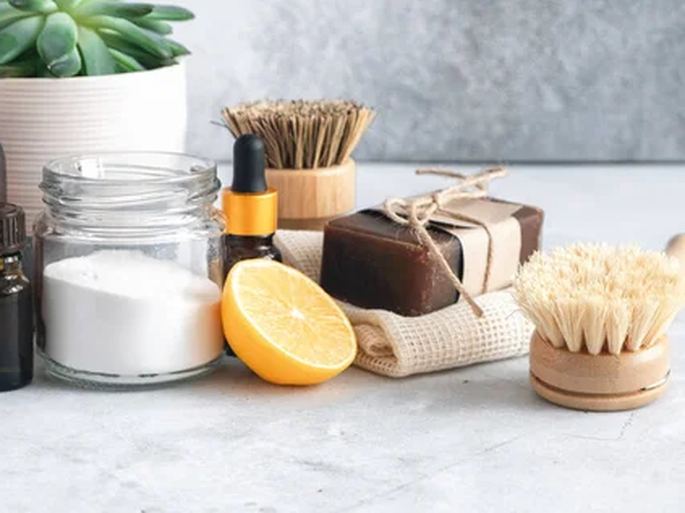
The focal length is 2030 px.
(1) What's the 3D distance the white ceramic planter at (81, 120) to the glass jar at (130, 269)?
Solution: 9.6cm
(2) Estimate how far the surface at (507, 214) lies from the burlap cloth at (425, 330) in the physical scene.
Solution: 7.2cm
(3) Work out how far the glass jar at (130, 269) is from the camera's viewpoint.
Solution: 76.7cm
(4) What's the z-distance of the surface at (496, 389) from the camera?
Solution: 77.3cm
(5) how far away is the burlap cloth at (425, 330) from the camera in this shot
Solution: 78.3cm
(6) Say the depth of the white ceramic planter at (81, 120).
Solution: 83.9cm
